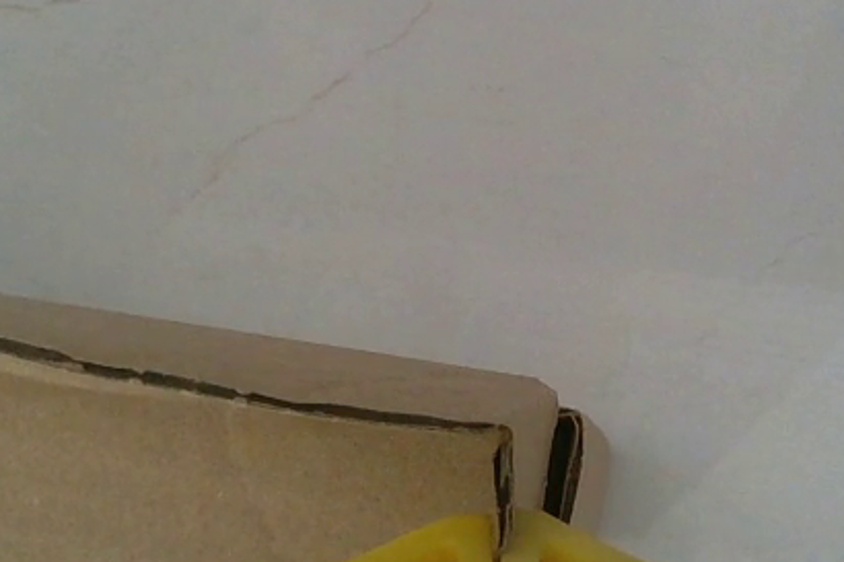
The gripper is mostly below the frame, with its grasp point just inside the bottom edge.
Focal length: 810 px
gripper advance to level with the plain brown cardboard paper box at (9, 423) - 3.8 centimeters.
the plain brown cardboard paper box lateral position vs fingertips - Left: 8.1 centimeters.
